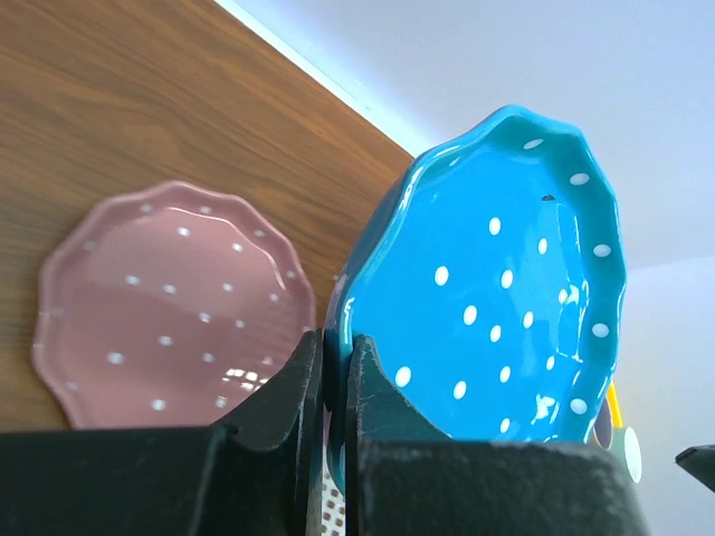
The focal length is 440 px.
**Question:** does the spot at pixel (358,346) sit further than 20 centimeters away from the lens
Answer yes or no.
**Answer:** no

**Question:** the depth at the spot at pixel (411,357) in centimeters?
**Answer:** 16.6 centimeters

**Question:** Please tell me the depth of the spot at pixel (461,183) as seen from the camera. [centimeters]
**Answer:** 17.1 centimeters

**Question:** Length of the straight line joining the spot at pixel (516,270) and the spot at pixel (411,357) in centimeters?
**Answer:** 7.2 centimeters

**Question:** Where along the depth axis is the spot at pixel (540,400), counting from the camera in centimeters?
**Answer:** 23.0 centimeters

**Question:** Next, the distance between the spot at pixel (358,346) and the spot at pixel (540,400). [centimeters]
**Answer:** 14.9 centimeters

